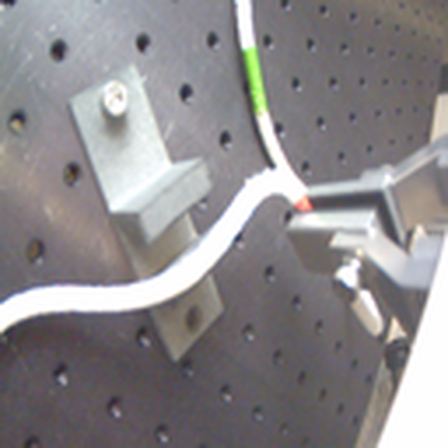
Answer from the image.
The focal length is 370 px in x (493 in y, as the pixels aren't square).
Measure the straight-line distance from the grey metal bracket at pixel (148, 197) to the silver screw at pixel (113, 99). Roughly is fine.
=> around 3 centimeters
